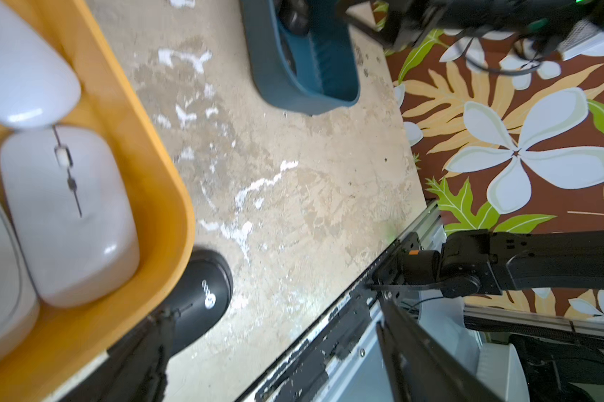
If x were measured rightward from the left edge, which of the white mice and the image centre would have the higher x, the centre or the object?
[A] the centre [B] the object
[A] the centre
Of the right or left border of the picture, which does the white mice sit nearer to?
[A] right [B] left
[B] left
Pushing it away from the image centre, which direction does the yellow bin at pixel column 160, row 179 go: right or left?
[A] right [B] left
[B] left
